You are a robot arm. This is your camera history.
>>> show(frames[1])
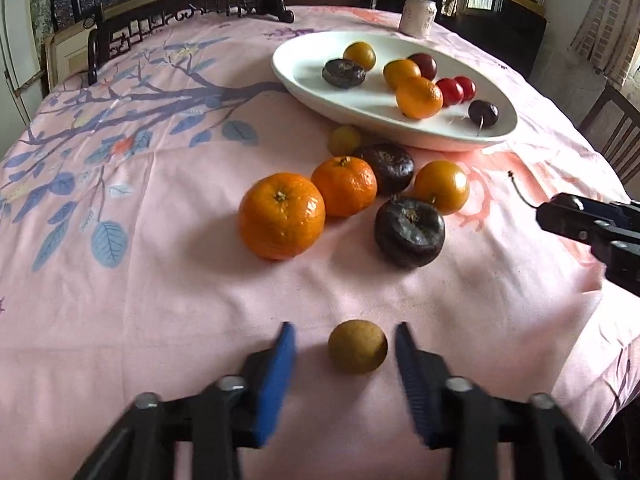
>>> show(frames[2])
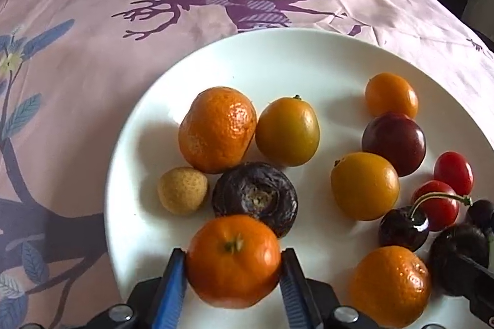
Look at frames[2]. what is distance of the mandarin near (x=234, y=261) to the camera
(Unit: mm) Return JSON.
{"result_mm": 103}
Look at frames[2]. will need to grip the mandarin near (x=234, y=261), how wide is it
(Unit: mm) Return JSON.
{"result_mm": 35}
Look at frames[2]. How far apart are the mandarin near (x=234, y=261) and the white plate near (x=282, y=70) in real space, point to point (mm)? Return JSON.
{"result_mm": 150}
